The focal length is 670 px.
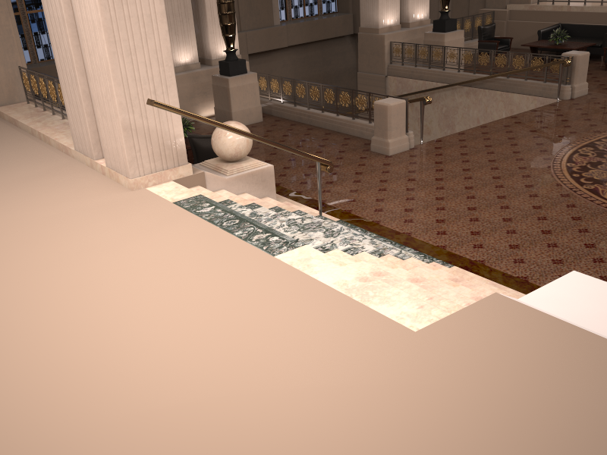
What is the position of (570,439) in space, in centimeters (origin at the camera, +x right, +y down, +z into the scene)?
(129, 102, 321)

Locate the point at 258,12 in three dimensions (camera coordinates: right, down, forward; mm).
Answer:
(-1495, -6995, 22565)

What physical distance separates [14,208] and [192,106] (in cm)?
769

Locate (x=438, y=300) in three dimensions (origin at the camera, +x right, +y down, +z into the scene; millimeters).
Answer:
(972, 529, 4828)

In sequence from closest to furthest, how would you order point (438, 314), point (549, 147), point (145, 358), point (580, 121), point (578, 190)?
point (145, 358)
point (438, 314)
point (578, 190)
point (549, 147)
point (580, 121)

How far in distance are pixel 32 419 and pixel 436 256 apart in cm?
491

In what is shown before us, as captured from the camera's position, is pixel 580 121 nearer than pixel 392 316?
No

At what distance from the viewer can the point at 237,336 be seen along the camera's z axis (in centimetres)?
427

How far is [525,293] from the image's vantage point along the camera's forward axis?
6539 mm

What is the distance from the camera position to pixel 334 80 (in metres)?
25.6

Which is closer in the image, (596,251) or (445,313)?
(445,313)

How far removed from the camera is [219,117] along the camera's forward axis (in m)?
13.7

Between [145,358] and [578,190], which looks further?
[578,190]

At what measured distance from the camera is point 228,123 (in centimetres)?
810

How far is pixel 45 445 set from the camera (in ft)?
11.0

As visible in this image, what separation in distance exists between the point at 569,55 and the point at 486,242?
7.39 meters

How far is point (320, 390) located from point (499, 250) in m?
4.35

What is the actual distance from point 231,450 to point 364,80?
50.8 ft

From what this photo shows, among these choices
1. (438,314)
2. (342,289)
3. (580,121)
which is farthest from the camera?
(580,121)

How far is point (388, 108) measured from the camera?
1076 cm

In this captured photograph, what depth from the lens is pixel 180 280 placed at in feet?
16.7

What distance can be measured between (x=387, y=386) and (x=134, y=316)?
1.90m

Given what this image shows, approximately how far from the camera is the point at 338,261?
5.22m
